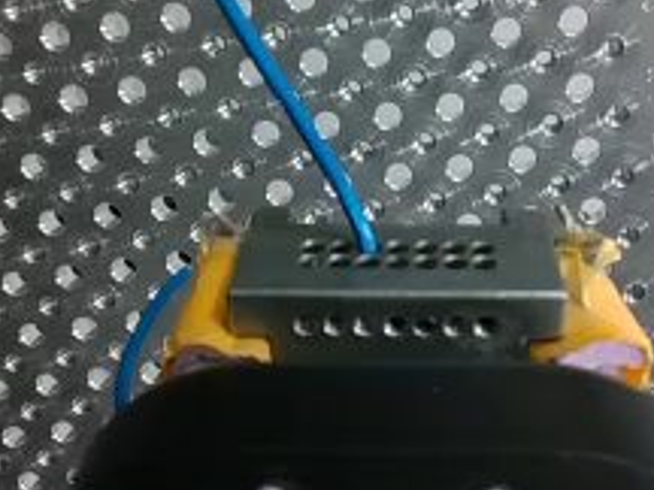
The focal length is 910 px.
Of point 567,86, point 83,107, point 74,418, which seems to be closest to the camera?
point 567,86

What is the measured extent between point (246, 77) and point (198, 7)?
2.8 cm

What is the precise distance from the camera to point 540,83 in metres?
0.301

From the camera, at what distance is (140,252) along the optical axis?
0.349m

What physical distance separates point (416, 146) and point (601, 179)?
2.56 inches

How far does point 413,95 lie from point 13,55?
0.465 ft

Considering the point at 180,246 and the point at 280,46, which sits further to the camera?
the point at 180,246

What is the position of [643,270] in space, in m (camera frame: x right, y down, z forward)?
(0.112, 0.009, 0.317)

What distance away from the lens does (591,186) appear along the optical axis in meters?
0.310

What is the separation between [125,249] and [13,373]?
0.075 metres

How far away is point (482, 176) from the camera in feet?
1.035

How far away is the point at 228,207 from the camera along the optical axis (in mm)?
336

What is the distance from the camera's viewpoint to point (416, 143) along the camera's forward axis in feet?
1.036

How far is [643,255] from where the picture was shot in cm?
31.5

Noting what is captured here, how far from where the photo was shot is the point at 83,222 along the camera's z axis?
0.349 m

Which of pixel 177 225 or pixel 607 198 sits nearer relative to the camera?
pixel 607 198

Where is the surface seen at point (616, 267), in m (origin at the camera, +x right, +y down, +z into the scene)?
(0.103, 0.008, 0.318)

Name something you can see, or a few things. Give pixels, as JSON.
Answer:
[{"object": "connector", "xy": [392, 288]}, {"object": "blue cable", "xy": [255, 40]}]
